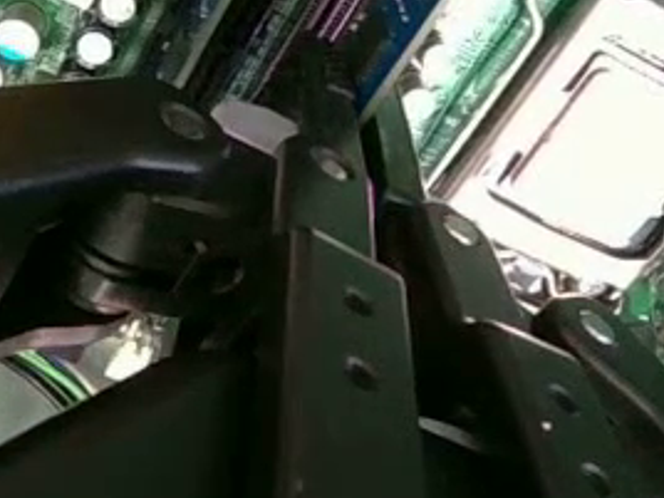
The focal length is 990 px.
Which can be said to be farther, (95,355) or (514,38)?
(95,355)

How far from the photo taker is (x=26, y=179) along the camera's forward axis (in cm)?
9.4

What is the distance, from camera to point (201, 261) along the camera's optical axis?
11.2 cm

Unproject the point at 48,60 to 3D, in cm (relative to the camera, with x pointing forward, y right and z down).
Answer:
(16.7, -5.0, -3.3)

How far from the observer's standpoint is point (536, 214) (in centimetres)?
19.3

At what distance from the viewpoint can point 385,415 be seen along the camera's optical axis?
85 mm

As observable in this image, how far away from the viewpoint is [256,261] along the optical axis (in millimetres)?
106

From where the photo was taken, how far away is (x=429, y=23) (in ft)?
0.501

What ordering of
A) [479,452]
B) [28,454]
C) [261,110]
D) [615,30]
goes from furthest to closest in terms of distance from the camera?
[615,30]
[261,110]
[479,452]
[28,454]

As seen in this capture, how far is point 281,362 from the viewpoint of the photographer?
0.085 metres

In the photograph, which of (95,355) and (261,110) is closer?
(261,110)

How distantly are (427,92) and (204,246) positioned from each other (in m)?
0.081

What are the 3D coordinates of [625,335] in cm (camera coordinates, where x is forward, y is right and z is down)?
(12.7, 3.7, 1.1)

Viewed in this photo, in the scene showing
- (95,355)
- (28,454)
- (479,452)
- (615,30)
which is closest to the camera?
(28,454)

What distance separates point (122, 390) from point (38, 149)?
2.9 cm

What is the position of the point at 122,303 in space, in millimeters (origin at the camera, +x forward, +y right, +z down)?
(113, -24, 6)

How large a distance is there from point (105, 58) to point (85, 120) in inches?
2.34

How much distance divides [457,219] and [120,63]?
0.220 ft

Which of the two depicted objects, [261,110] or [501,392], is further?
[261,110]

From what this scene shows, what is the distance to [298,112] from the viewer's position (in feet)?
0.453

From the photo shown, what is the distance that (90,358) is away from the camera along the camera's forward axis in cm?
20.0

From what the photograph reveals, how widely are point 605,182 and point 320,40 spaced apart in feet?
0.210
